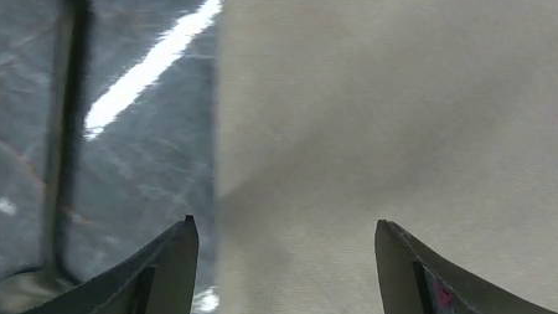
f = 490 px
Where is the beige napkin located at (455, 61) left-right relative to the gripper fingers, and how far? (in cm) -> Right: 5.2cm
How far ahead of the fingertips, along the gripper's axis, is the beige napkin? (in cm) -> 3.8cm
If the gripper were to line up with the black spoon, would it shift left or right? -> Left
